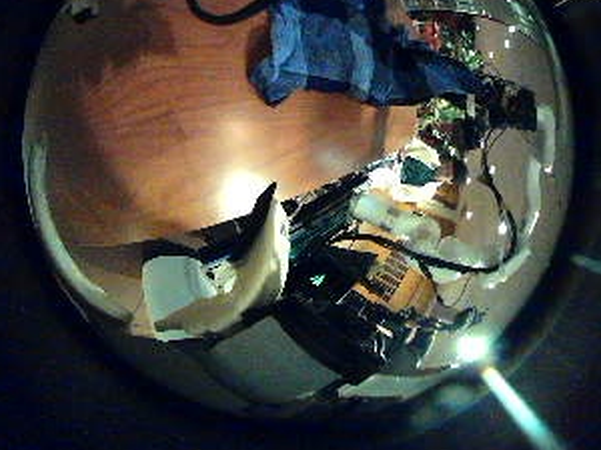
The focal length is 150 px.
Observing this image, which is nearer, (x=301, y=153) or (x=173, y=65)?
(x=173, y=65)

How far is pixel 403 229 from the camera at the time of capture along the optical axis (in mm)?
458

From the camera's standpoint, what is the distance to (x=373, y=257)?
0.511m

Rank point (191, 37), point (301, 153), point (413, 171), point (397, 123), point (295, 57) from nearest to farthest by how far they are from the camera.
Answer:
point (191, 37), point (295, 57), point (301, 153), point (397, 123), point (413, 171)

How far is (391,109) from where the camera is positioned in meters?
0.301

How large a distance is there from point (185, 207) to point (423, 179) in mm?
1469

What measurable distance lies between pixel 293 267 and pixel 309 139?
16.39 inches

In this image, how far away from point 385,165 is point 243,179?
93.6 centimetres

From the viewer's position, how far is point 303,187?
8.92 inches

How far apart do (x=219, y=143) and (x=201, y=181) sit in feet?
0.134

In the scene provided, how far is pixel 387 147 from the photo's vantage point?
40.0 cm

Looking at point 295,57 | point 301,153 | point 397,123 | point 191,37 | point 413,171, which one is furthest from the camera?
point 413,171

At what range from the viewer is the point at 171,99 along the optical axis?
0.063 metres

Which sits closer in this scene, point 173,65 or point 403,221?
point 173,65

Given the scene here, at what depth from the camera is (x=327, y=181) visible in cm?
26.2

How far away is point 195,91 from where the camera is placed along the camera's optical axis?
0.069 m

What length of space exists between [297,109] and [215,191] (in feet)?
0.424

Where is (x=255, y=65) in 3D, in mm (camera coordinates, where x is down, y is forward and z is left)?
(-133, 77, 43)

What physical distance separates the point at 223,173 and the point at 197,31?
0.132 m

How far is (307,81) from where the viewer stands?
11.3 cm

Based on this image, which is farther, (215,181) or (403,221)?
(403,221)

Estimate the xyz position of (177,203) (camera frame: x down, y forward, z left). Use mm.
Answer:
(-8, 124, 116)

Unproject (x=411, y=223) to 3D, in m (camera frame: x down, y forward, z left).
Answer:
(0.029, 0.447, -0.352)
